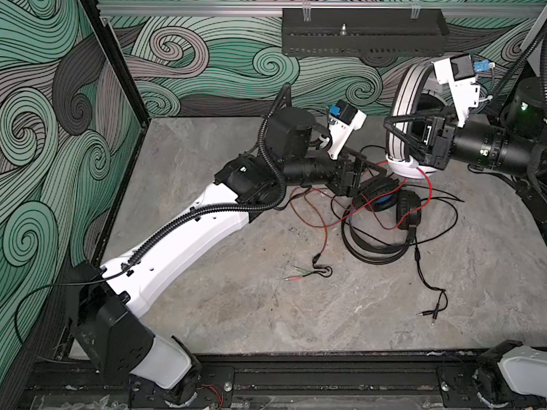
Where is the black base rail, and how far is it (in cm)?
(388, 376), 76.6 cm
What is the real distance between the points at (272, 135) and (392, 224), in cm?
56.6
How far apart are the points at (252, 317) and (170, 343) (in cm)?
27.4
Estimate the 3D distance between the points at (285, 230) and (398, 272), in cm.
29.9
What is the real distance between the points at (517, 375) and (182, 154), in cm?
96.9
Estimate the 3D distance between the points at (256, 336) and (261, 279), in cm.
12.5
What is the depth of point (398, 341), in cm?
81.2
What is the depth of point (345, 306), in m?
0.86
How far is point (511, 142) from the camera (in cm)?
47.1
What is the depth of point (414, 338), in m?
0.81
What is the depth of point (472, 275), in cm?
90.7
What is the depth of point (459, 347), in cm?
80.1
